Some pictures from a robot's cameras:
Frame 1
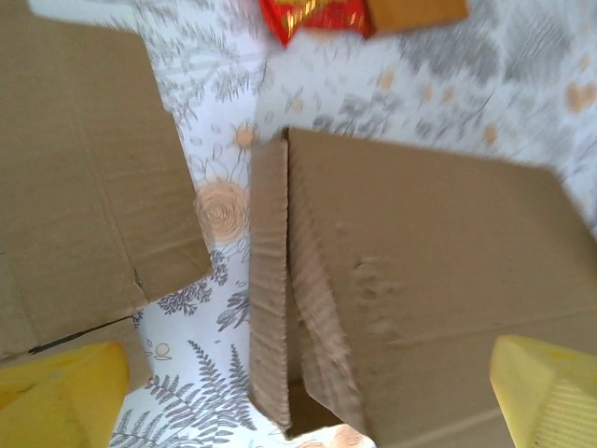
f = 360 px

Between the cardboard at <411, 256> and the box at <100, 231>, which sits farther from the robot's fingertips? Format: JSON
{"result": "box"}
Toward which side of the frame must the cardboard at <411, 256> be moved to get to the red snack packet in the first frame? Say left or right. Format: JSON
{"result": "left"}
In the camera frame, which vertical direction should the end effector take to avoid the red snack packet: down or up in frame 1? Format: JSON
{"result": "down"}
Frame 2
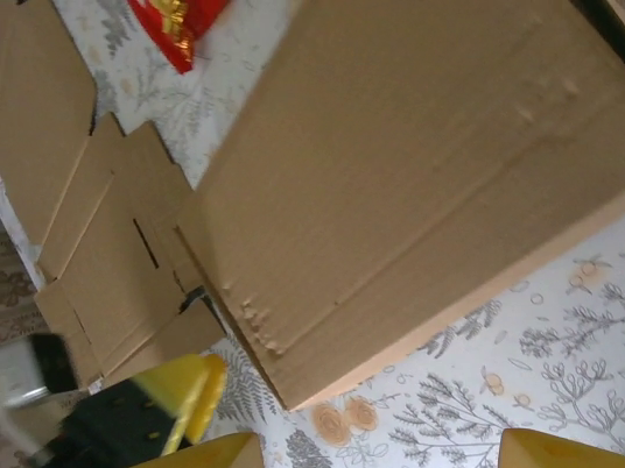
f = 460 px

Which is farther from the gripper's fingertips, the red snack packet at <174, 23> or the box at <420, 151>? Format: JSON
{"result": "red snack packet"}
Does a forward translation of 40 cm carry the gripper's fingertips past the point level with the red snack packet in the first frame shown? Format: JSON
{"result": true}
